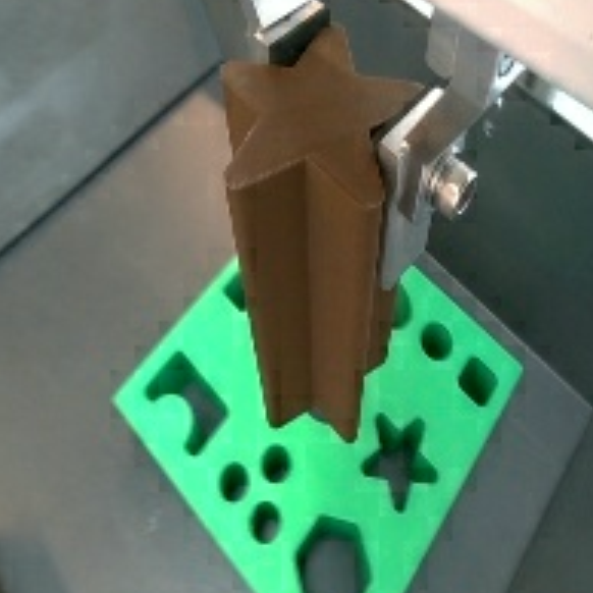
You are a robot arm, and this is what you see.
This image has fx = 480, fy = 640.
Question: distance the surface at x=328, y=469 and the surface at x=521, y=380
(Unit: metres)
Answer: Between the surface at x=328, y=469 and the surface at x=521, y=380, the distance is 0.198 metres.

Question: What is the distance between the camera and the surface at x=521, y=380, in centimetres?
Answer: The estimated depth of the surface at x=521, y=380 from the camera is 42.1 centimetres.

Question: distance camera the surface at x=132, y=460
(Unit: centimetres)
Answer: The depth of the surface at x=132, y=460 is 40.7 centimetres.

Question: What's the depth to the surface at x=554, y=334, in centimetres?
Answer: Measured from the camera, the surface at x=554, y=334 is 41.0 centimetres away.

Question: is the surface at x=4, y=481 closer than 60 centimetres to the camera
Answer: yes

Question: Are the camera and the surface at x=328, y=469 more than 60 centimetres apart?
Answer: no

